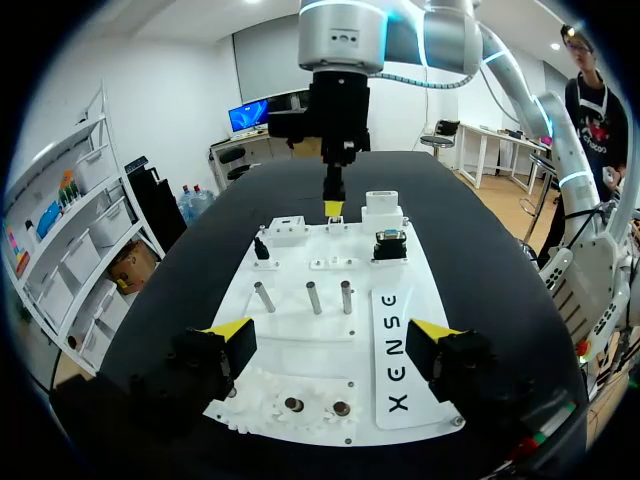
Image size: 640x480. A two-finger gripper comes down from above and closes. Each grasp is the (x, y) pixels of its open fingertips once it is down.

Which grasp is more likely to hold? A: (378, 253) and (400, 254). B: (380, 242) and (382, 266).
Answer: B

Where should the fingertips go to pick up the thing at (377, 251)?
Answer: [[367, 253], [411, 255]]

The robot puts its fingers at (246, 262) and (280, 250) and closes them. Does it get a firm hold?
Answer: Yes

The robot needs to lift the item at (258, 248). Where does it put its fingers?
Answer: [[251, 263], [277, 253]]

